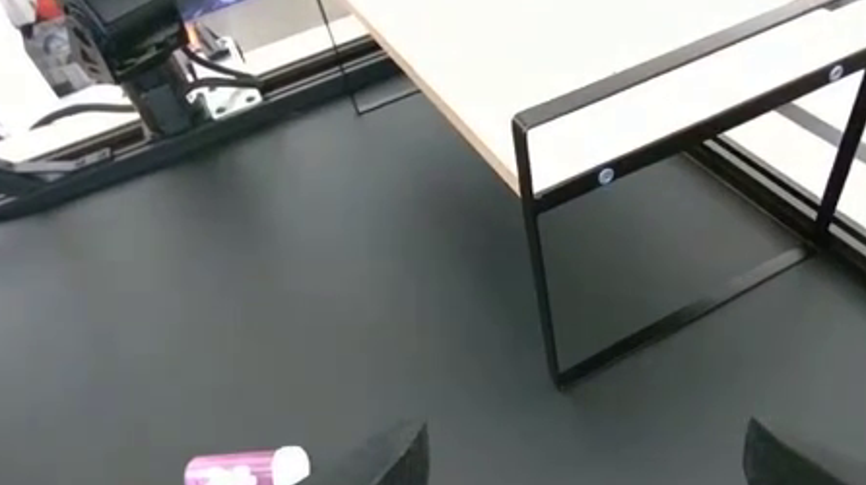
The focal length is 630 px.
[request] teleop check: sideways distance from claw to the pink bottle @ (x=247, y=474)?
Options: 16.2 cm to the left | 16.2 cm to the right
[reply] 16.2 cm to the left
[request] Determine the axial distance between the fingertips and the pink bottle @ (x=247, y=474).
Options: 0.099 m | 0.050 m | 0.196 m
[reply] 0.196 m
